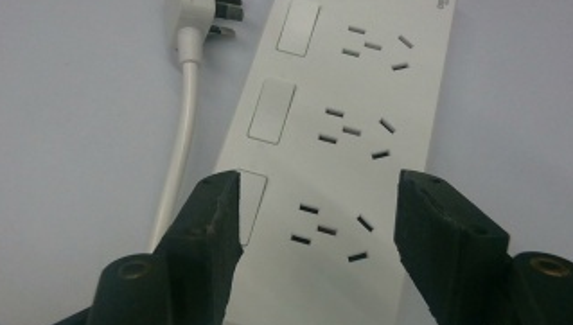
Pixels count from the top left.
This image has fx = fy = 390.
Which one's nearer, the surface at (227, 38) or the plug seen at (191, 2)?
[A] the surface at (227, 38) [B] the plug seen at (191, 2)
B
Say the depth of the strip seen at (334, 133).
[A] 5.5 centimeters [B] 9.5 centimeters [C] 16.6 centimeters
C
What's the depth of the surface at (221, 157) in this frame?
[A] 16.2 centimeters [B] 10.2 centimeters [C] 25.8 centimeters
A
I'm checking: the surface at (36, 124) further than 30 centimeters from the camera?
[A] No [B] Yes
A
